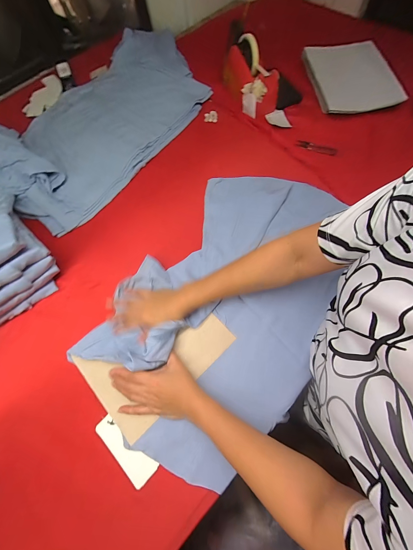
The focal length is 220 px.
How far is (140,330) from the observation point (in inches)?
16.65

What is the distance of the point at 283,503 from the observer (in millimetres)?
255

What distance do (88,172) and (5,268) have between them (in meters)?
0.309

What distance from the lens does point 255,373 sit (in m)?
0.410

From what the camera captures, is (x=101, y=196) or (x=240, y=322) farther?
(x=101, y=196)

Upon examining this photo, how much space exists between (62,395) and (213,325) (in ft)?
1.016

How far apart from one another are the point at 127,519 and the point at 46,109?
1045 mm

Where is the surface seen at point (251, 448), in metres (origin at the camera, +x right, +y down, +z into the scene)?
(0.061, 0.235, 0.301)

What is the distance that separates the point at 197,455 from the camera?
0.365 metres

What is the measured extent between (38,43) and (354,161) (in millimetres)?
1326

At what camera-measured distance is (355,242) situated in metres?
0.262

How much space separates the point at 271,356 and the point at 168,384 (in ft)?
0.637

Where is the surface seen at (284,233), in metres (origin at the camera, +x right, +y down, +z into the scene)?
(0.176, -0.093, 0.499)

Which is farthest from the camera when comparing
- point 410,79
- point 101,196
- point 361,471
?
point 410,79

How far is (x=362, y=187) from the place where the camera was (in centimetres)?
66.3

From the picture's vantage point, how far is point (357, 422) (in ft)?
0.649

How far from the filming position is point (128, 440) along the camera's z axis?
1.237ft

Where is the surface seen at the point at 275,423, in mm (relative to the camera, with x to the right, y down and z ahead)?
(117, 253, 379)

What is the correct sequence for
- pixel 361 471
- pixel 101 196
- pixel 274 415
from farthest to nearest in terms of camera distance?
pixel 101 196 > pixel 274 415 > pixel 361 471

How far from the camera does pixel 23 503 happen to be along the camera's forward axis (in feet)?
1.151

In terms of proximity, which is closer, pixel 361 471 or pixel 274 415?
pixel 361 471

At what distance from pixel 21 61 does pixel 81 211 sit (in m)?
1.008

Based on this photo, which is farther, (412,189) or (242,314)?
(242,314)
